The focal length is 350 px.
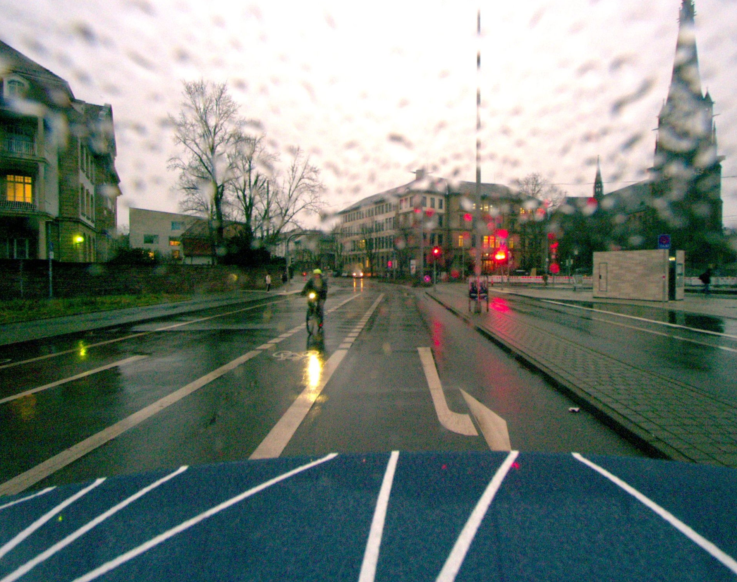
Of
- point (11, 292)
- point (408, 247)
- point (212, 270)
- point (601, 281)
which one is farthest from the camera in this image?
point (408, 247)

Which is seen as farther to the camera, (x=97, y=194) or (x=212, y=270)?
(x=97, y=194)

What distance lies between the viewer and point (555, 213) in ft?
196

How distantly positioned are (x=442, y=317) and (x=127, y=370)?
914 centimetres

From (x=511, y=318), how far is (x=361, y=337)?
568 cm

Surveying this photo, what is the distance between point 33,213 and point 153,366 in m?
32.3

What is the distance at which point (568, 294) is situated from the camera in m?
23.5

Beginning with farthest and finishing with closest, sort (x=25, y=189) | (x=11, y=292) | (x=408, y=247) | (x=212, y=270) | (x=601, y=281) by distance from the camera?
(x=408, y=247) → (x=25, y=189) → (x=212, y=270) → (x=11, y=292) → (x=601, y=281)

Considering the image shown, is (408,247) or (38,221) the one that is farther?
(408,247)

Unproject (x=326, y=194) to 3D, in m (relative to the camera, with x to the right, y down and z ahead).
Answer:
(-4.03, -9.85, 36.18)

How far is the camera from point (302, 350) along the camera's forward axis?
816cm

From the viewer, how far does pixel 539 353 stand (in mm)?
6359

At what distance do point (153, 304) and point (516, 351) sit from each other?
18.2 metres

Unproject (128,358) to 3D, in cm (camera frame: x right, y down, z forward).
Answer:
(-505, 143, 807)

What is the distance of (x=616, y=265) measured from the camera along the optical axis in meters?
19.1

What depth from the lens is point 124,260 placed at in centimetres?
2584

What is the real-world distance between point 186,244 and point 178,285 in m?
39.9

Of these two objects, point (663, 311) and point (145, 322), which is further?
point (663, 311)

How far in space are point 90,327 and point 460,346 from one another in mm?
11666

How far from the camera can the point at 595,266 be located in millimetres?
20057

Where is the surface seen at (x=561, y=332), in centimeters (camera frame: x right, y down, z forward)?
(529, 111, 919)

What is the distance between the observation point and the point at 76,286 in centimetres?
2401

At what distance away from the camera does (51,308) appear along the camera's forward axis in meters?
15.9
